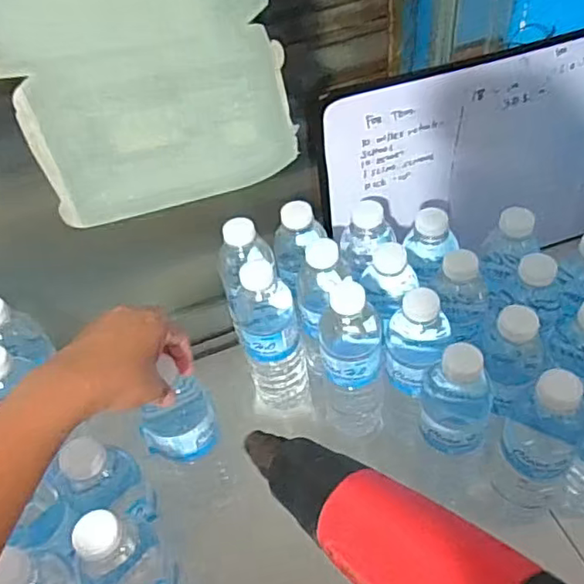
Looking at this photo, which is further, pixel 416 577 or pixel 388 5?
pixel 388 5

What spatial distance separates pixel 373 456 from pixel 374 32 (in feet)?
1.900

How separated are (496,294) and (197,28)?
36.0cm

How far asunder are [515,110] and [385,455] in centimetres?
39.8

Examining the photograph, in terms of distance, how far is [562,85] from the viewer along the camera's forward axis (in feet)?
2.049

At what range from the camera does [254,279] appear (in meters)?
0.554

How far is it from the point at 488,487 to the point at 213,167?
1.385 ft

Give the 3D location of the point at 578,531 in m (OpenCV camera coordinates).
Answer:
(0.271, 0.227, 0.546)

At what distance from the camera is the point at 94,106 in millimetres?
509

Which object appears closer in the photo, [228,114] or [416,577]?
[416,577]

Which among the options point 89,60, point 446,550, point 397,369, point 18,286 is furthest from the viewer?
point 18,286

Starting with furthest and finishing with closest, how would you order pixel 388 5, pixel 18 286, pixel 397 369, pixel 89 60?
pixel 388 5
pixel 18 286
pixel 397 369
pixel 89 60

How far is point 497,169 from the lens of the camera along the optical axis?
2.250 feet

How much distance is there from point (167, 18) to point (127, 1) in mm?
31

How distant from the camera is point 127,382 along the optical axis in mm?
401

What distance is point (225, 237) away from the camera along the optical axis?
0.597 metres

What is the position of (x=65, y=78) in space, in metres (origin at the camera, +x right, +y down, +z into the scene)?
(-0.183, -0.172, 0.487)

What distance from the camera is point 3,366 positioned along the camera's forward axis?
1.687 feet

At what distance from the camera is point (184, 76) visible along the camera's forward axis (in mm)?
514

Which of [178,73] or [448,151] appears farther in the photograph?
[448,151]

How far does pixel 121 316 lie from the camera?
1.418ft

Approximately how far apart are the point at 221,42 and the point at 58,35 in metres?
0.127

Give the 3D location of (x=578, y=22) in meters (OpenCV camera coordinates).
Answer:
(0.287, -0.270, 0.590)
